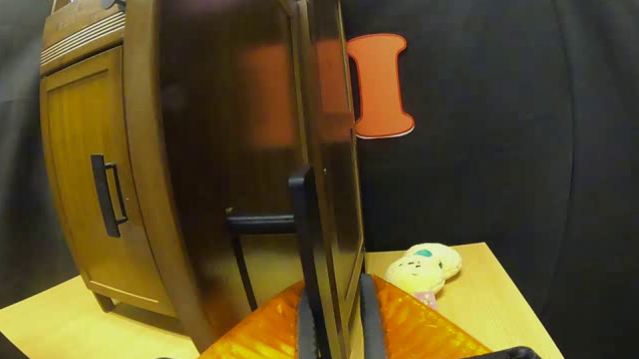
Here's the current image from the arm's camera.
Between the surface at (114, 308) and the surface at (82, 44), the object deeper in the scene is the surface at (114, 308).
Between the surface at (464, 345) and the surface at (548, 316), the object deeper in the scene is the surface at (548, 316).
The depth of the surface at (523, 278) is 821 mm.
The estimated depth of the surface at (458, 151) from the camera is 811 mm.
